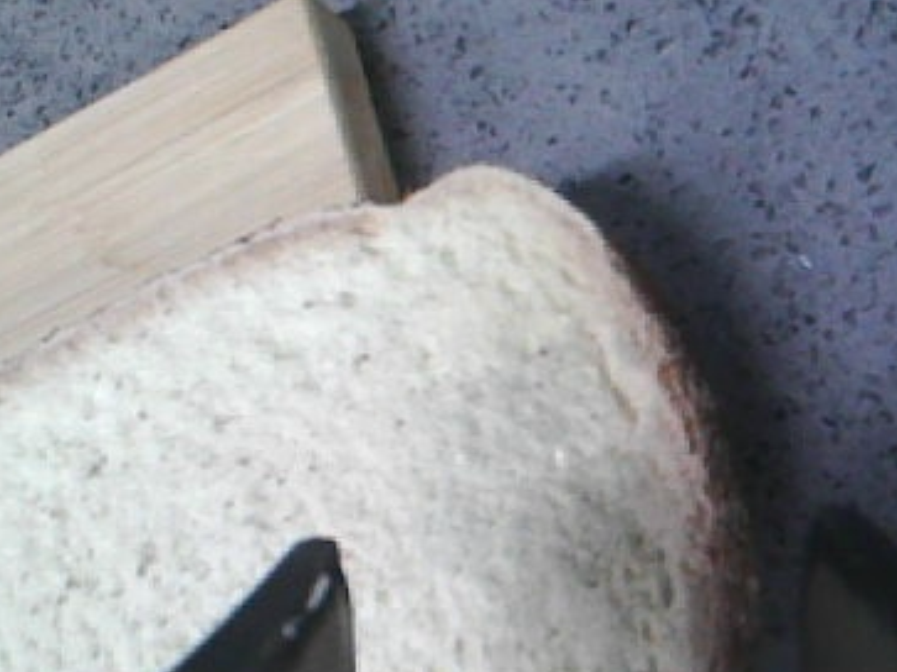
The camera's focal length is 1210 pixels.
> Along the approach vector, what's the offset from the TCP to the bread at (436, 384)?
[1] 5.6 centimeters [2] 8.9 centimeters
[1] 5.6 centimeters
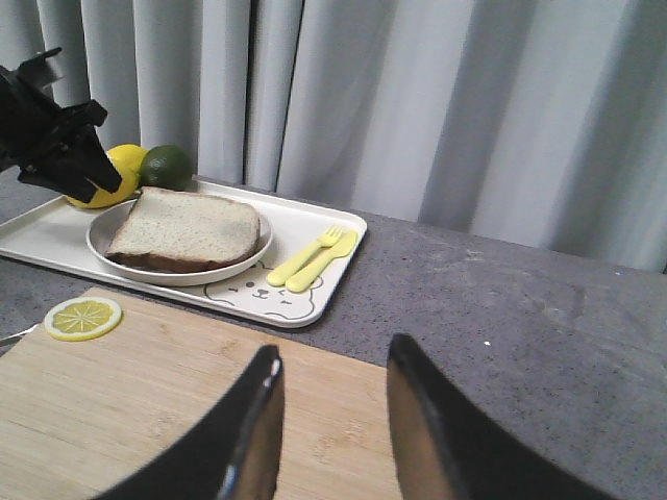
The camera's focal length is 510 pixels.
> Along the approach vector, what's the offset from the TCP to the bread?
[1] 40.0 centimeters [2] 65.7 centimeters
[1] 40.0 centimeters
